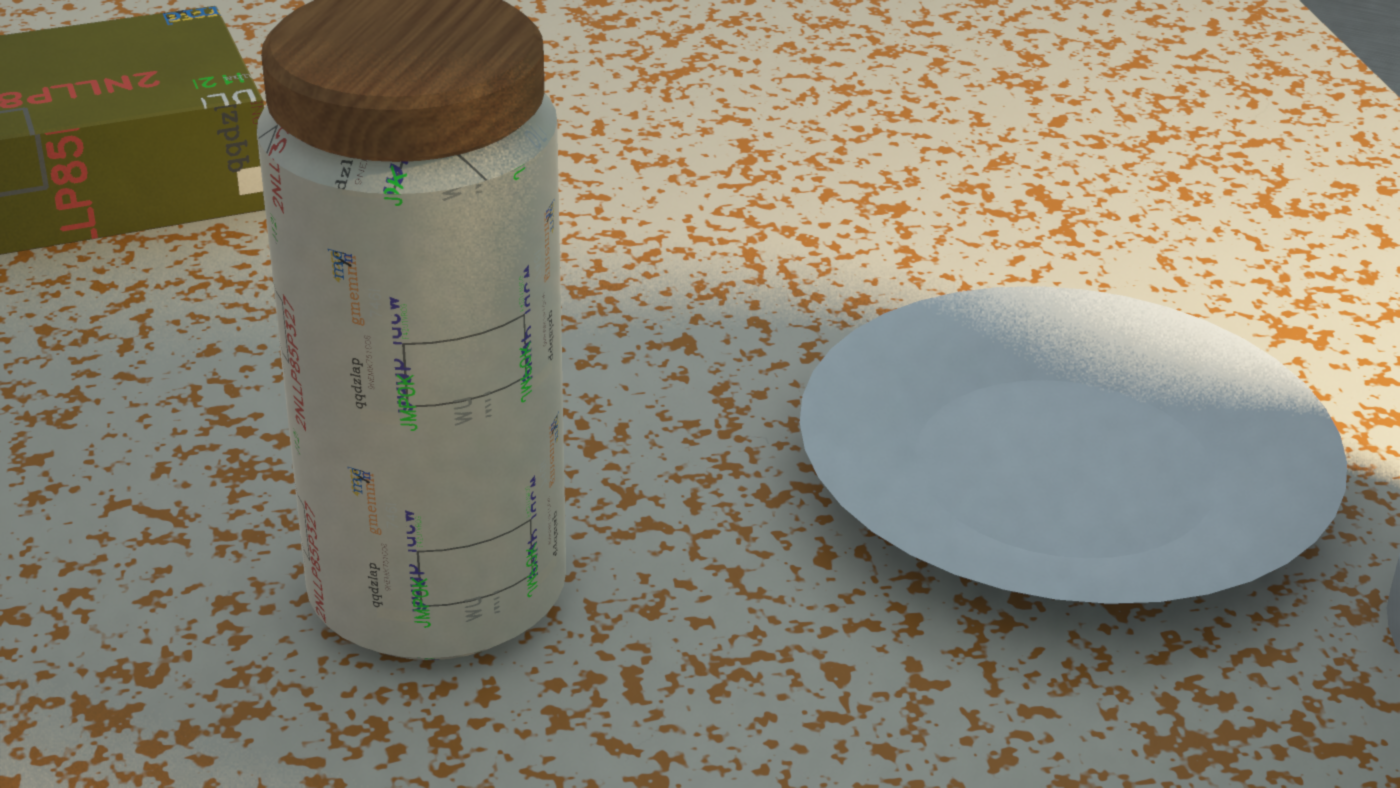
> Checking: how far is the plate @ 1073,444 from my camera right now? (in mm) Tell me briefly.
That's 601 mm.
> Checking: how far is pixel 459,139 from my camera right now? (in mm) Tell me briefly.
That's 448 mm.
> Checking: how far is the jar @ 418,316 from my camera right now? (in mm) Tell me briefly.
That's 465 mm.
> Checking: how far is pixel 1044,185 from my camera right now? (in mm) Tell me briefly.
That's 731 mm.
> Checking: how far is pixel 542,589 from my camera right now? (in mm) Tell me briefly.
That's 528 mm.
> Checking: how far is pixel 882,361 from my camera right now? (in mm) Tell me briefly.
That's 617 mm.
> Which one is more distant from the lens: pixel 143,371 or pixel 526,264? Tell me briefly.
Pixel 143,371 is deeper.
